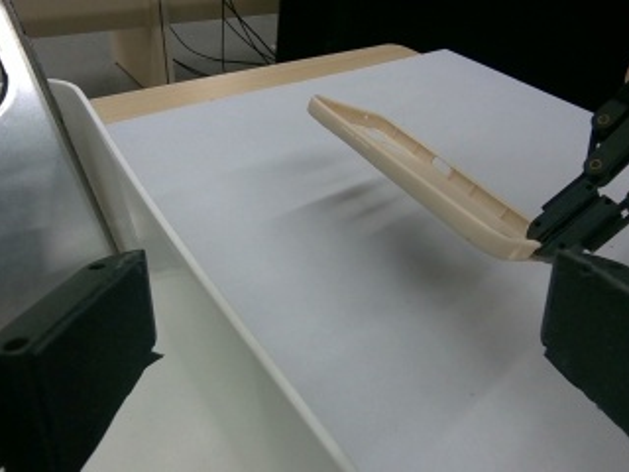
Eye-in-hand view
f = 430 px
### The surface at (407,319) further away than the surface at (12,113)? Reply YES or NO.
YES.

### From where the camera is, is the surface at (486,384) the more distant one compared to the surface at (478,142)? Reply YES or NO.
NO.

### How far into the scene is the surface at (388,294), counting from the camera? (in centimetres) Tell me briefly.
Looks like 27.1cm.

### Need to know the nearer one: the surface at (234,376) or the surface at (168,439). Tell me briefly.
The surface at (234,376).

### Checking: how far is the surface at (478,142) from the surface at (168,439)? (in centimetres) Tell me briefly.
Straight line: 38.6cm.

